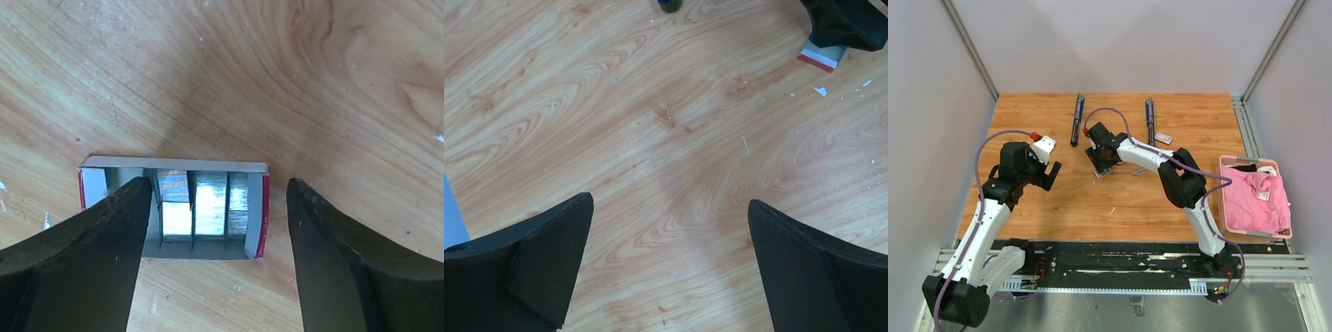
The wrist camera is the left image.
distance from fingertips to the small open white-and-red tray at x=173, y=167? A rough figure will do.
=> 18 mm
